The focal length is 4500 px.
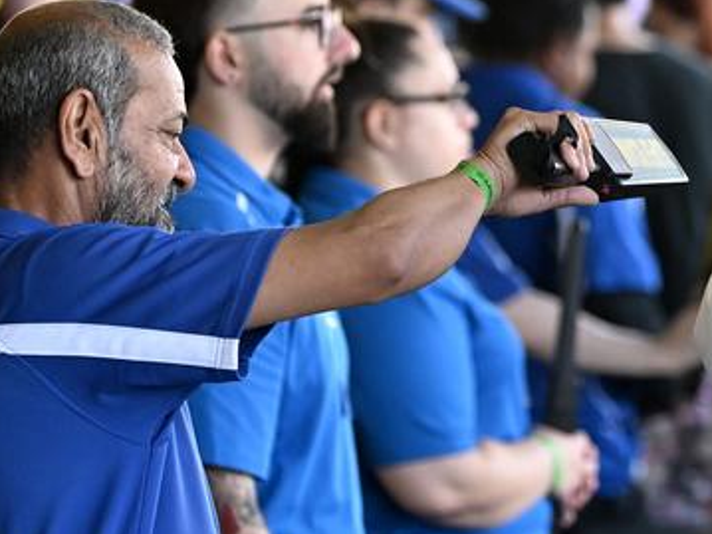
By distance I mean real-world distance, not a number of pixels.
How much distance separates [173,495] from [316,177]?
2825mm

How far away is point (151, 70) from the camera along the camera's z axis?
5269 millimetres

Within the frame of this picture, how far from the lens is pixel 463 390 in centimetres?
756

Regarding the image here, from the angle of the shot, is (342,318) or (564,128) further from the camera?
(342,318)

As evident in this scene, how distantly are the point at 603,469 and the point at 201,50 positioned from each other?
11.8 ft

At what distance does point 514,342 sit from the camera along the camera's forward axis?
8.05m

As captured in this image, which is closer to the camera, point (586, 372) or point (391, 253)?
point (391, 253)

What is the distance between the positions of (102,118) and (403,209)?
0.60 meters

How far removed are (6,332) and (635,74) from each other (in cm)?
719

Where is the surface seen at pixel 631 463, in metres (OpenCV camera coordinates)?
(0.64, 0.46, 10.42)

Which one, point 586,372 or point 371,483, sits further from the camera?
point 586,372

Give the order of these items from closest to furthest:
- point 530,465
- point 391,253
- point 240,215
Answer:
point 391,253, point 240,215, point 530,465

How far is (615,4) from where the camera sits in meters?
12.6

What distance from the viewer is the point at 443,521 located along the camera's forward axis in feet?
25.0

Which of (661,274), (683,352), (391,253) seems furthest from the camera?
(661,274)

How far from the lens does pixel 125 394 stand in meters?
4.89

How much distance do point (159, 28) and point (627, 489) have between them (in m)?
5.15

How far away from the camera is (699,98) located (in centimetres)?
1188

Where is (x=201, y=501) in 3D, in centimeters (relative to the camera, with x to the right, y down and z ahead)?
(-18, 27, 518)

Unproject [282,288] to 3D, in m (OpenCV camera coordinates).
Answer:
(-0.08, 0.02, 4.72)

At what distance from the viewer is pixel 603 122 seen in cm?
491

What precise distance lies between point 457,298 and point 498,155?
111 inches

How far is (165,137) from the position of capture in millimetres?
5287
